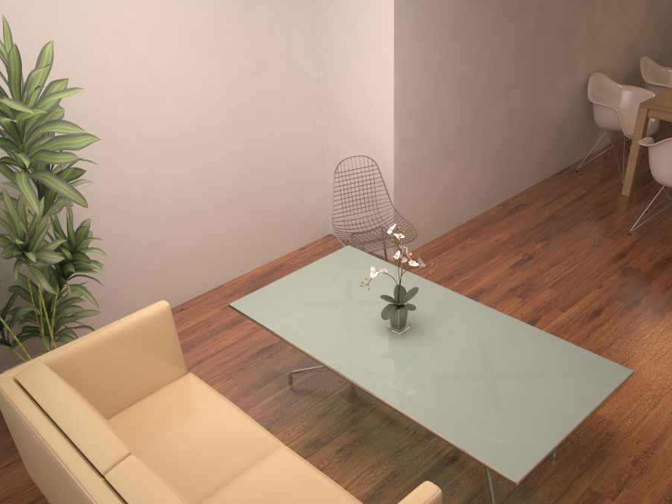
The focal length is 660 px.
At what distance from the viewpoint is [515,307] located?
4502mm

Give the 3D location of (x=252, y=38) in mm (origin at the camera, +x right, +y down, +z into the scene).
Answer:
(-545, -1388, 4497)

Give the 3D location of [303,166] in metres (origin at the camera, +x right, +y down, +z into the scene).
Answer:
(-0.25, -0.65, 5.16)

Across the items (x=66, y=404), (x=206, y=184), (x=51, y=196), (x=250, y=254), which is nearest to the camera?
(x=66, y=404)

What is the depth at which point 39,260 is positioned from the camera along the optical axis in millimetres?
3273

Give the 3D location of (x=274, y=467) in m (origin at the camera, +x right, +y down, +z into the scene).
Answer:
(-0.26, 0.92, 2.76)

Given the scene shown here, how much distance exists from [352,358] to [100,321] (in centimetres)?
199

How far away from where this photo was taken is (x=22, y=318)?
3948mm

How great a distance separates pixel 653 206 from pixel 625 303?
66.1 inches

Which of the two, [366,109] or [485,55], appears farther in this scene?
[485,55]

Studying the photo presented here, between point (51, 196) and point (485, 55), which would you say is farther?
point (485, 55)

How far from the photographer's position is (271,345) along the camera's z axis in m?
4.24

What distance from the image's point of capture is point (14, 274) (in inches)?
117

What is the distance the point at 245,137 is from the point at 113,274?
1307 mm

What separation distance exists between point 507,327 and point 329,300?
960mm

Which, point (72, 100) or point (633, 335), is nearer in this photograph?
point (72, 100)

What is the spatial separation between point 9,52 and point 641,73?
232 inches

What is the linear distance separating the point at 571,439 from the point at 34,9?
140 inches

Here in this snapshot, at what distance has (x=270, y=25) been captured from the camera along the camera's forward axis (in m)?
4.56

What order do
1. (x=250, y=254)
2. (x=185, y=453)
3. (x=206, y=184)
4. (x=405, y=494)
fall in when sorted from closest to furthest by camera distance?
1. (x=185, y=453)
2. (x=405, y=494)
3. (x=206, y=184)
4. (x=250, y=254)

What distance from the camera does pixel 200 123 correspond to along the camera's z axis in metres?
4.41

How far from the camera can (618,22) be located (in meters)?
6.39

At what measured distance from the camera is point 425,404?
9.37 ft
